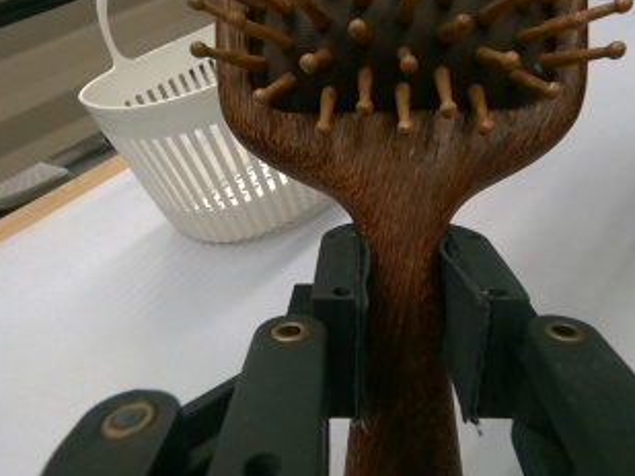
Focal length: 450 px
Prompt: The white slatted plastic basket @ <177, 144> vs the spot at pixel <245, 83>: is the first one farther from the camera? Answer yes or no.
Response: Yes

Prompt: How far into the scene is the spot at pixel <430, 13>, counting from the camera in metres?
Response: 0.078 m

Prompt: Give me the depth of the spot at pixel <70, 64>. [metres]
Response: 1.261 m

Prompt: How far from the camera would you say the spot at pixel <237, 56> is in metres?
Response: 0.080 m

